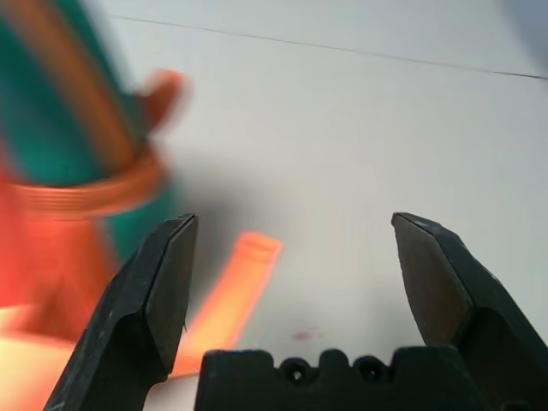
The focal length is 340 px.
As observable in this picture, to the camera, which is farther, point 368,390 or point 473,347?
point 473,347

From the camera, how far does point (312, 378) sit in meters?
0.063

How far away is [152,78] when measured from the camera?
413 mm

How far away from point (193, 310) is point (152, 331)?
16.6cm

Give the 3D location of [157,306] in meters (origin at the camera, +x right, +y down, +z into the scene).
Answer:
(-0.026, 0.023, 0.078)

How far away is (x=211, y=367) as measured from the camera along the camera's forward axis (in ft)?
0.207

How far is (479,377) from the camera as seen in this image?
3.08 inches

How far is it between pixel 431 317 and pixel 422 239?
0.023m

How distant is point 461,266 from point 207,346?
175mm

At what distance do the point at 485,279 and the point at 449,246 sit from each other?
0.045ft

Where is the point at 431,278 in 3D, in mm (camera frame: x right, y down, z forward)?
(47, 21, 97)

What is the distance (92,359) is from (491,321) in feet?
0.276

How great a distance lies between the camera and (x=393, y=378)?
2.39 inches

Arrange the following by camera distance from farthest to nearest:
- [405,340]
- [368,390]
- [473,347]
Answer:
[405,340] → [473,347] → [368,390]

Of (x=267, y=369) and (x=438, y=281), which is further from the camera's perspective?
(x=438, y=281)

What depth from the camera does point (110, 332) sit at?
6.7cm

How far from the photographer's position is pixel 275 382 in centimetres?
6.0

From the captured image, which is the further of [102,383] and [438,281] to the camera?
[438,281]

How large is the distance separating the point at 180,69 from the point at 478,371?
43.8 centimetres

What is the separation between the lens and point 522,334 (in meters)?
0.069

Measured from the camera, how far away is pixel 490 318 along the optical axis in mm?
76

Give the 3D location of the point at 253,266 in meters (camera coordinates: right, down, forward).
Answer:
(-0.012, 0.046, 0.254)

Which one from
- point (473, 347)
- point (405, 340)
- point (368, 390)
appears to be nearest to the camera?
point (368, 390)
